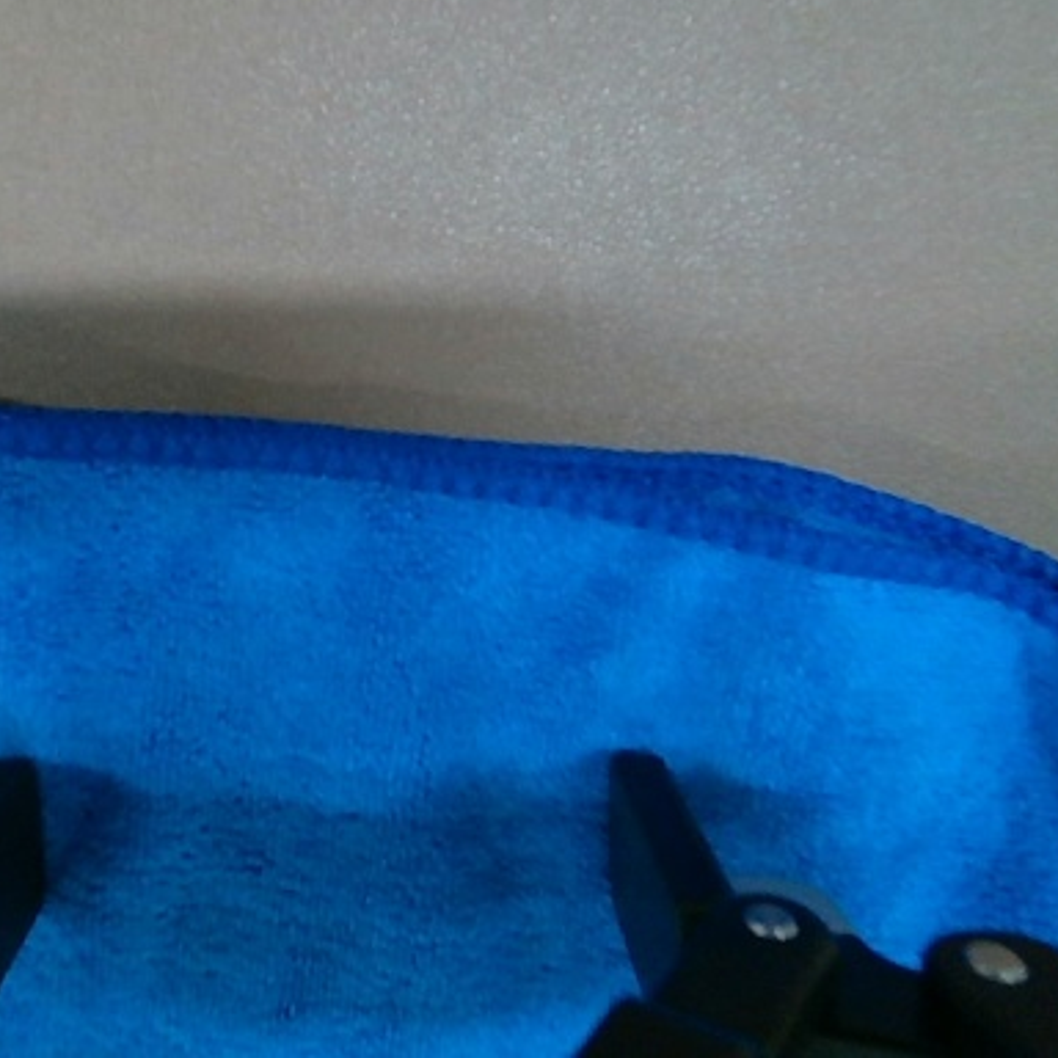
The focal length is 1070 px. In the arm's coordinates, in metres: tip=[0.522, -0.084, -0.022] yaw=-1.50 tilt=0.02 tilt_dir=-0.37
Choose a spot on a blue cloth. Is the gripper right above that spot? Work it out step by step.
Blue cloth: at (337, 670)
Where the gripper would land: (325, 789)
Error right in the image ~ 0.003 m
Error up in the image ~ 0.028 m
Image right, in the arm's axes = (cos(yaw), sin(yaw)) = (cos(-1.50), sin(-1.50)) = (0.071, -0.997)
Image up, in the arm's axes = (-sin(yaw), cos(yaw)) = (0.997, 0.071)
Move = error right * image right + error up * image up = 0.003 * (0.071, -0.997) + 0.028 * (0.997, 0.071) = (0.028, -0.001) m
New position = tip + move = (0.522, -0.084) + (0.028, -0.001) = (0.550, -0.085) m
Length of the move = sqrt(0.028**2 + (-0.001)**2) = 0.028 m
Lined up (within 0.02 m)? 0.028 >= 0.02, so no
